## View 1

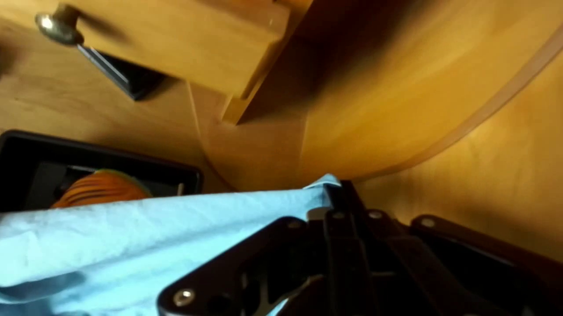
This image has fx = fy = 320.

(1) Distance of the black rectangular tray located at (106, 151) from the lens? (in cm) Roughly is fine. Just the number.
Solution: 30
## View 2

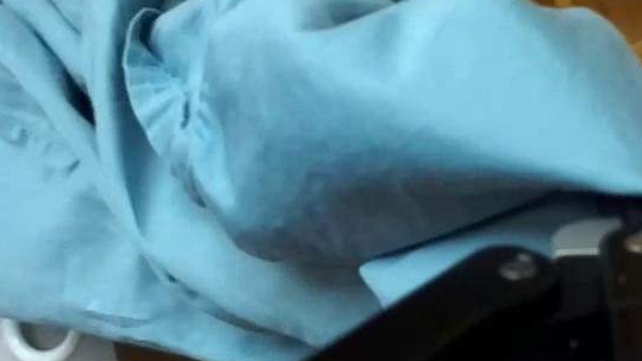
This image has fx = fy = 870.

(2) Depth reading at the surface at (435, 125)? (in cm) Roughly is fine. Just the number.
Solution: 15
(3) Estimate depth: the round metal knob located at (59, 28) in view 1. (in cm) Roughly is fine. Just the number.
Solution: 16
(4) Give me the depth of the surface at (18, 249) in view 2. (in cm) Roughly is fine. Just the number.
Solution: 38
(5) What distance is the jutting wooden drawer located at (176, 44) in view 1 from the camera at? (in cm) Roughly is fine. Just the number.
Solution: 18
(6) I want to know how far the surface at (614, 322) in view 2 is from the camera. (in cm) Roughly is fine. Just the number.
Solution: 10
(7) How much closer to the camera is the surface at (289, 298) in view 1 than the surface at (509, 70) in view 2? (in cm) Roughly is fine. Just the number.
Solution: 3
